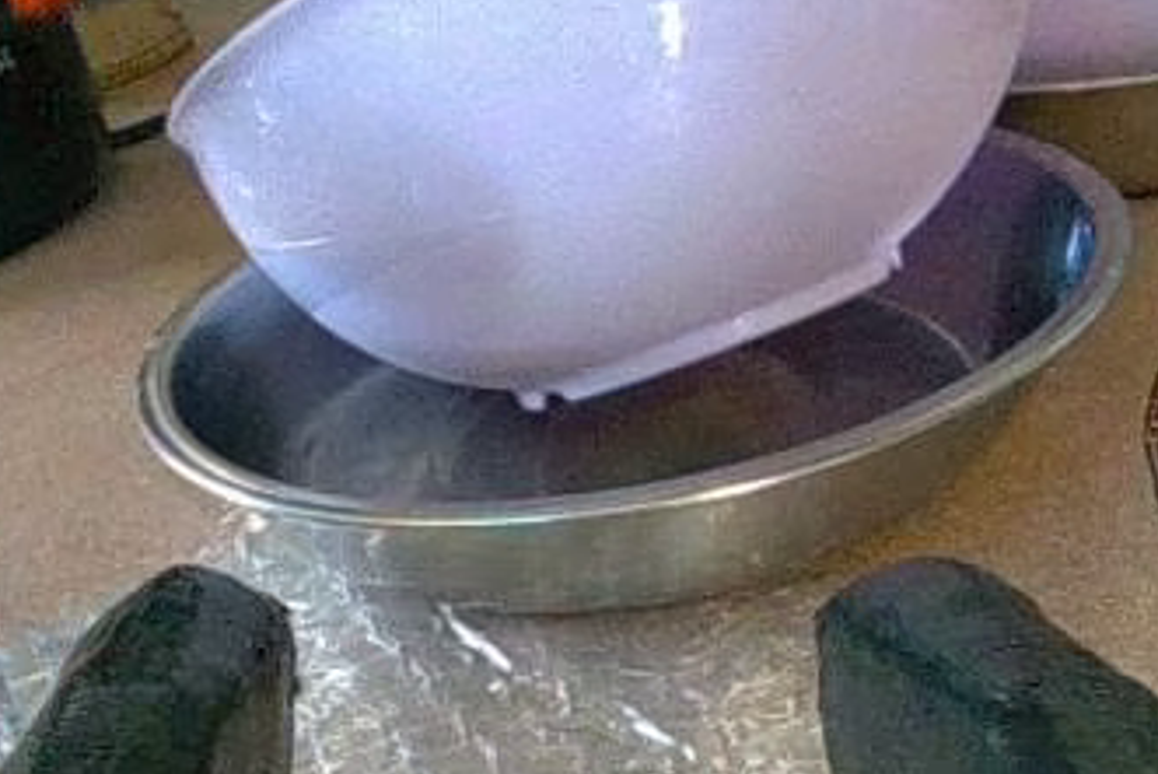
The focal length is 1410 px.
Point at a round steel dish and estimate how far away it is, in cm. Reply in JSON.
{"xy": [659, 450], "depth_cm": 24.1}
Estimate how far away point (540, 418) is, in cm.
25.6
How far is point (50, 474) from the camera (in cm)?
30.9
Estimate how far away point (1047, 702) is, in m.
0.075
